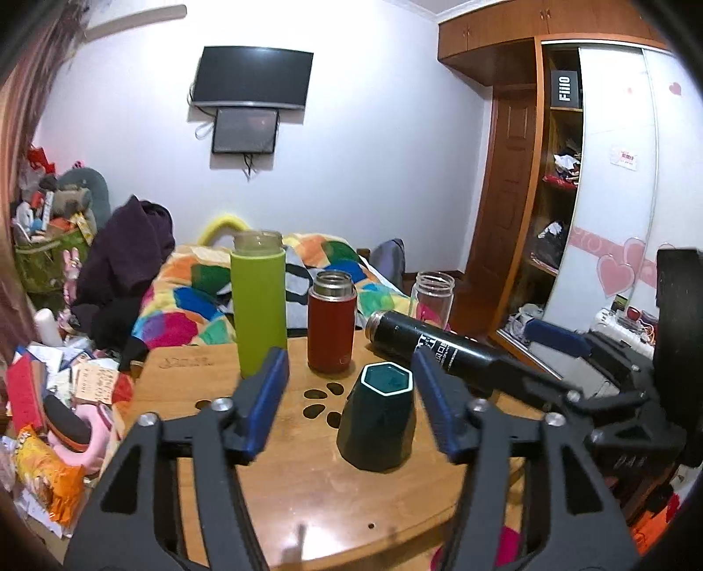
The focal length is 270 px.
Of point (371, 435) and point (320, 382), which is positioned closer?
point (371, 435)

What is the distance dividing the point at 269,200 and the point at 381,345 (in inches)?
62.01

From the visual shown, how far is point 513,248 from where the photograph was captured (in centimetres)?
206.6

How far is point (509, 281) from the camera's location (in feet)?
4.771

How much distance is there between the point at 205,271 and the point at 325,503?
0.778 meters

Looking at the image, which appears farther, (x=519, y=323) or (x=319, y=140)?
(x=319, y=140)

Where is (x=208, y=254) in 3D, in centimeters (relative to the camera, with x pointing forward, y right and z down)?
(85.6, -51.0, -10.2)

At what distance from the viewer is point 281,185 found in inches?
66.23

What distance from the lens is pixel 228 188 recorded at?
60.69 inches

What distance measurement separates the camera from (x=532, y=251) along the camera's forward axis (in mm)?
1417

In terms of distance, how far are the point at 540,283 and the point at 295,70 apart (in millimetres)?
2184

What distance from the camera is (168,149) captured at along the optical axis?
1.253 m

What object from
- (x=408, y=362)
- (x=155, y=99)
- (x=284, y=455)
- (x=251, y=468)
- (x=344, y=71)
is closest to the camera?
(x=251, y=468)

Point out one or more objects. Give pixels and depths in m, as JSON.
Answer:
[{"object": "wooden table", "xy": [281, 483], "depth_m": 0.182}]

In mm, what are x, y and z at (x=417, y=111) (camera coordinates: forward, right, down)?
(1824, 529, -1395)

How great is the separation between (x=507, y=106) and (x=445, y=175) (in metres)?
1.004

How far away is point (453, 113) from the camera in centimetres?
195.0

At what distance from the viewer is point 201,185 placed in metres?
1.456
